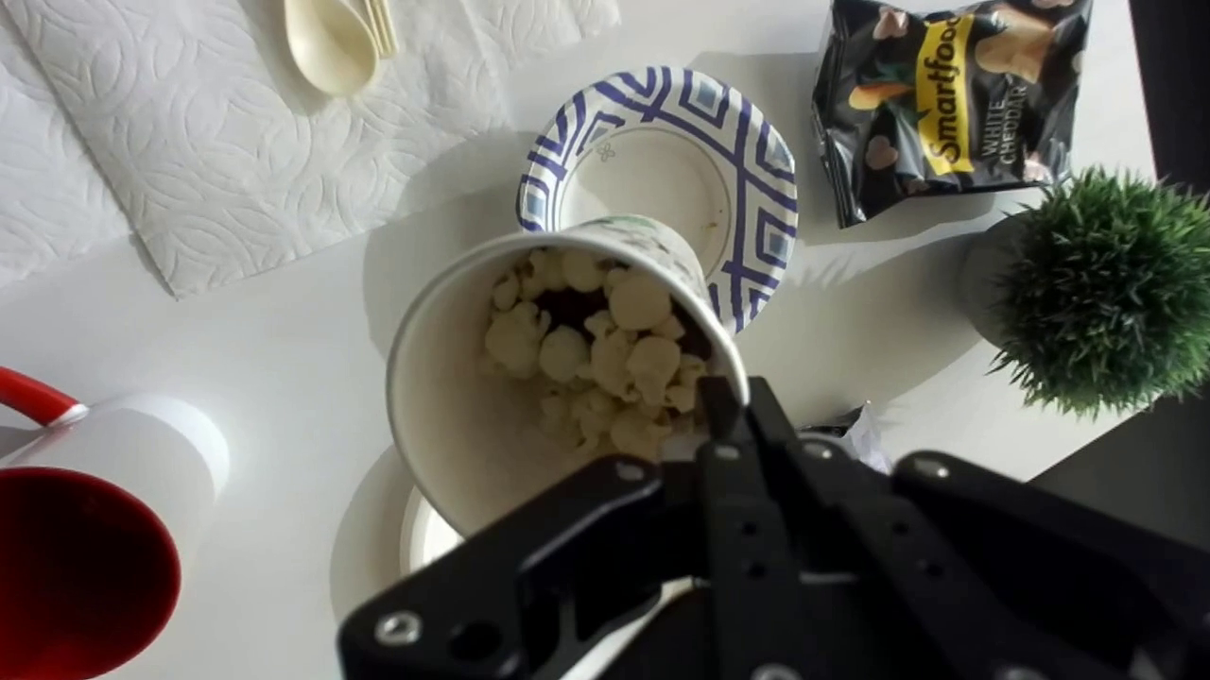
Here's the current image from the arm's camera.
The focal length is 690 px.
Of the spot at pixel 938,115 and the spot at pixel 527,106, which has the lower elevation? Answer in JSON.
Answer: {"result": "spot at pixel 527,106"}
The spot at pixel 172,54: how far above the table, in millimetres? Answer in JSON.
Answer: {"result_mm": 0}
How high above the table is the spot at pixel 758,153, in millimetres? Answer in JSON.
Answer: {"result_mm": 31}
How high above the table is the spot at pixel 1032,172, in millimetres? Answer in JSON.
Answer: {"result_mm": 34}
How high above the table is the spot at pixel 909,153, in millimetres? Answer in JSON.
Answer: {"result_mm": 29}
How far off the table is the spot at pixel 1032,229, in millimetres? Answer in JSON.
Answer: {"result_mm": 70}
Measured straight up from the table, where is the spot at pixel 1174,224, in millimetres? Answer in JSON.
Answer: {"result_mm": 109}
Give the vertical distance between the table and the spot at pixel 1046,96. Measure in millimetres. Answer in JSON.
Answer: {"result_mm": 40}
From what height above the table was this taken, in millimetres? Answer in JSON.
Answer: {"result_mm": 369}
